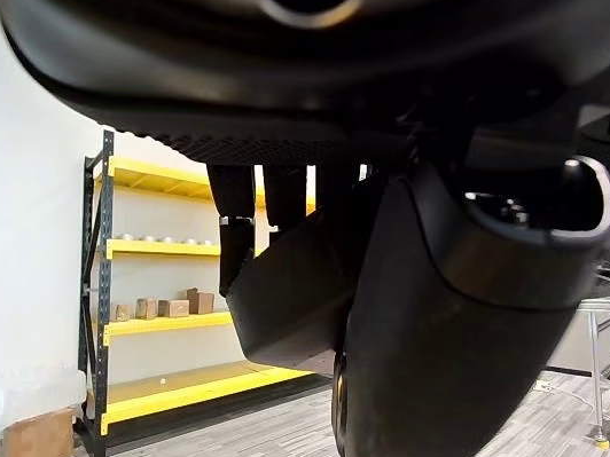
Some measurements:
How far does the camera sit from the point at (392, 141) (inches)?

2.7

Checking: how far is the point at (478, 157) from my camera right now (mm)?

62

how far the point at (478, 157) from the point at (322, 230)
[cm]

4.5

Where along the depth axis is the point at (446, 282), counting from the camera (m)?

0.061

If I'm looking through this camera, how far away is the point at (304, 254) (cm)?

9.9

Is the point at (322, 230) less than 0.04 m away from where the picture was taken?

no

